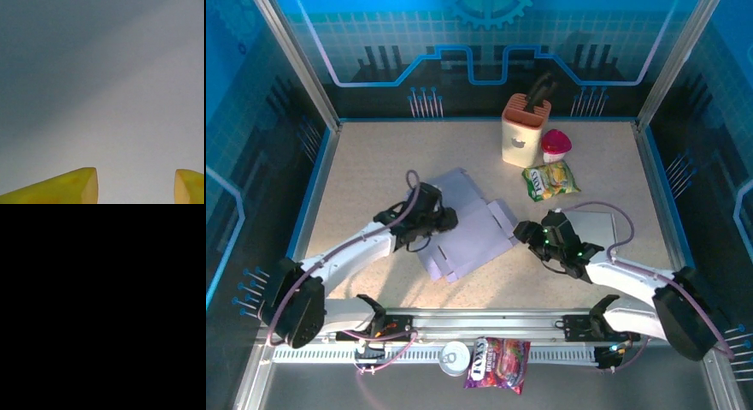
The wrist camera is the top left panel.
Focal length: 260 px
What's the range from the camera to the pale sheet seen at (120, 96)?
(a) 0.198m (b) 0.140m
a
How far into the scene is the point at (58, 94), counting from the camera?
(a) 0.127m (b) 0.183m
b
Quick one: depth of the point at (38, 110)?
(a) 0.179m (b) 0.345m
a
